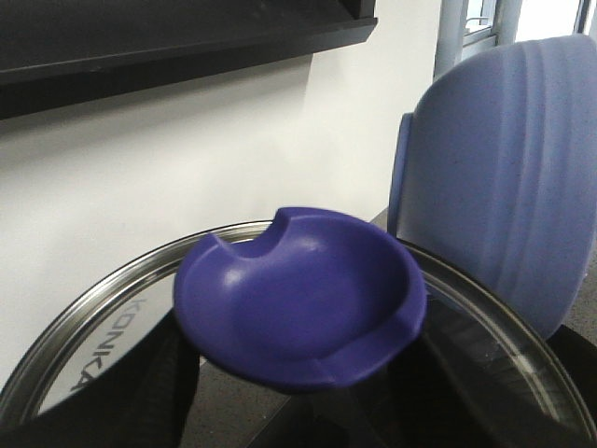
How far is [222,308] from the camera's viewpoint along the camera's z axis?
4.52 inches

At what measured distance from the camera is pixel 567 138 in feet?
0.590

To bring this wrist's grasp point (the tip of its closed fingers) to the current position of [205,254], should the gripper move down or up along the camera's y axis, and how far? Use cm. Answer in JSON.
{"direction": "up", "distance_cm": 2.0}

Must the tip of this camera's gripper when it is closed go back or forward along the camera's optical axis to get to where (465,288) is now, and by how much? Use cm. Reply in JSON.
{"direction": "forward", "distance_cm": 5.9}

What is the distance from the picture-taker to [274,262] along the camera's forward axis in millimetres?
130

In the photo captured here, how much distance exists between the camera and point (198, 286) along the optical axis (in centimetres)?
11.5

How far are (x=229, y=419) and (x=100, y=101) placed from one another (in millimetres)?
290

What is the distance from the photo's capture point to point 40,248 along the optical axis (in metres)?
0.301

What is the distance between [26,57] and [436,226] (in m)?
0.202

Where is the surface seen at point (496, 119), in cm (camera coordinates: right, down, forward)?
(8.2, -3.6, 19.2)

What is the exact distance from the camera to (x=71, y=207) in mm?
312

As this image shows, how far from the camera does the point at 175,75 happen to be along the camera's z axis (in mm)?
284

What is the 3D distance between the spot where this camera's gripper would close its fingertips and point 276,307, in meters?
0.009

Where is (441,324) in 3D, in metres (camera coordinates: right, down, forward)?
(0.032, 0.027, 0.105)

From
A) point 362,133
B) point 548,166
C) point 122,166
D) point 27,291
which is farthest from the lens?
point 362,133

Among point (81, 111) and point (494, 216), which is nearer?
point (494, 216)

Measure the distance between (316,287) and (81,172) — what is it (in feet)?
0.803

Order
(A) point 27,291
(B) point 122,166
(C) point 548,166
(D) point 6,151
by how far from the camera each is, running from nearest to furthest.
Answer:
(C) point 548,166 → (D) point 6,151 → (A) point 27,291 → (B) point 122,166

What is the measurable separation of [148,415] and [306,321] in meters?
0.043

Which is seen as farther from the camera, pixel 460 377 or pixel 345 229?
pixel 345 229

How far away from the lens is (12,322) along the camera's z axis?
0.973ft

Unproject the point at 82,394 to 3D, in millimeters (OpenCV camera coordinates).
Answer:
(-34, 30, 73)

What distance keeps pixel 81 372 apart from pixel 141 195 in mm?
298

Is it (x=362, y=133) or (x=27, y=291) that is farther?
(x=362, y=133)

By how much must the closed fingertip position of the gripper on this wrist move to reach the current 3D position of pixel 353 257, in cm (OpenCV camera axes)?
(1.6, -1.8, 1.5)

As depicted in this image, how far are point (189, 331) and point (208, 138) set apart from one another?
0.319m

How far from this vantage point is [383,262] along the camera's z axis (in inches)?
4.98
